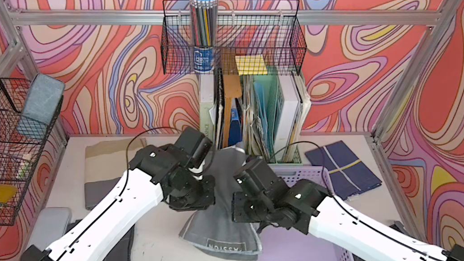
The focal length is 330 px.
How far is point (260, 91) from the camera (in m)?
0.97
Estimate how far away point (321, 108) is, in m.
1.18
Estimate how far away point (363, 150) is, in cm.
118.5
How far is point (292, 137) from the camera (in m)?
1.03
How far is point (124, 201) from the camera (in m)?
0.49
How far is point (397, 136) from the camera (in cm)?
115.9
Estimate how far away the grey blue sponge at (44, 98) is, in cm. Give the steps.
Actual span ~ 11.5 cm
Endpoints: (36, 120), (51, 76)
Apparent span = sqrt((51 - 36)**2 + (120 - 76)**2) = 46 px
Distance from the camera = focal length * actual span / apparent span = 330 * 11.5 / 46 = 82.5 cm
